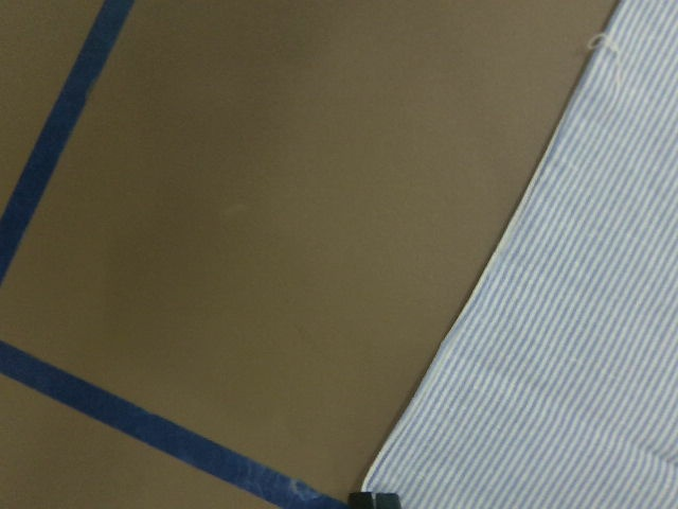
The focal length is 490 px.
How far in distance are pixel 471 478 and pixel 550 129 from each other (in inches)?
4.55

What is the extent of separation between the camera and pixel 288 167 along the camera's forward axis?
16.5cm

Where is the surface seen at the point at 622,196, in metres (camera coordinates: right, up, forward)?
(0.092, 0.020, 0.159)

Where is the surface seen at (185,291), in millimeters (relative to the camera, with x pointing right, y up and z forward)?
(-51, -11, 164)

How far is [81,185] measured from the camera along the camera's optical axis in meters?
0.168

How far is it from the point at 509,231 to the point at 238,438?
111 mm

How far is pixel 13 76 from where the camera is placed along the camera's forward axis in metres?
0.171

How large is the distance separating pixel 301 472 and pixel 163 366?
2.24 inches

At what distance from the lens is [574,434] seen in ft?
0.509

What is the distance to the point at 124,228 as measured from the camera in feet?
0.545

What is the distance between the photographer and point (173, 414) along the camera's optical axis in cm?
16.2

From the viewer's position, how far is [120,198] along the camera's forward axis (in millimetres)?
167

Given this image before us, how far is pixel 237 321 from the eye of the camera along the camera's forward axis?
163 mm

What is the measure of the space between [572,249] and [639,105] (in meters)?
0.053

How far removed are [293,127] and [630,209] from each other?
0.371ft

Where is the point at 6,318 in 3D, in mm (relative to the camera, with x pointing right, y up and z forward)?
(-113, -21, 166)

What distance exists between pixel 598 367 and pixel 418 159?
0.287 ft

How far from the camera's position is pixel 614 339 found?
15.6 cm
